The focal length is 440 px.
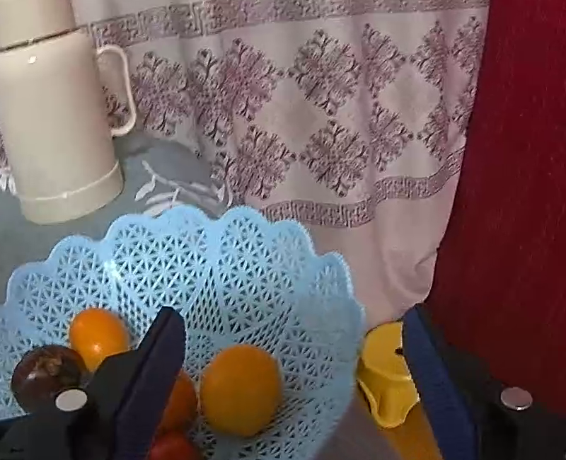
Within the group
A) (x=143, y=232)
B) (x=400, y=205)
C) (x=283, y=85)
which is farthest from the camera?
(x=400, y=205)

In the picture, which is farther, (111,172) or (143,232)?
(111,172)

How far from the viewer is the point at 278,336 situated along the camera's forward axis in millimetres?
232

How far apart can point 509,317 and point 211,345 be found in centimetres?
87.6

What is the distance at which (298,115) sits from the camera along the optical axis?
769 millimetres

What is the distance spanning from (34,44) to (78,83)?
6.2 centimetres

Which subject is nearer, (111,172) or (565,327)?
(111,172)

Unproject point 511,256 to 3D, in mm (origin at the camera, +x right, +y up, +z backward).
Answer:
(509, -66, -882)

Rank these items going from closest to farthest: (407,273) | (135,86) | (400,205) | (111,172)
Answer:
1. (111,172)
2. (135,86)
3. (400,205)
4. (407,273)

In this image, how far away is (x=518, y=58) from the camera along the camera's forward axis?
791 mm

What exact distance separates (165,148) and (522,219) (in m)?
0.737

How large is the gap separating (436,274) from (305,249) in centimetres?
97.0

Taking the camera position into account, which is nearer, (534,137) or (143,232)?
(143,232)

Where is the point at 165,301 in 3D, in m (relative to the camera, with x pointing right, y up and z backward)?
(-0.076, -0.047, -0.274)

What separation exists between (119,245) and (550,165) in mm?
821

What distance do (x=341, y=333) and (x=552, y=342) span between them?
84.0 centimetres

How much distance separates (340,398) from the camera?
0.148 metres

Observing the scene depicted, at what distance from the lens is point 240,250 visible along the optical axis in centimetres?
26.8

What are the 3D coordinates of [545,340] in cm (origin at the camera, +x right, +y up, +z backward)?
(56.8, -25.1, -80.7)

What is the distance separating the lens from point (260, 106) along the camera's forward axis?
0.759 meters

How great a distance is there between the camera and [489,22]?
2.768 feet

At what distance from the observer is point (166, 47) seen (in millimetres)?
641

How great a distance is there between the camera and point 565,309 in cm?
75.3
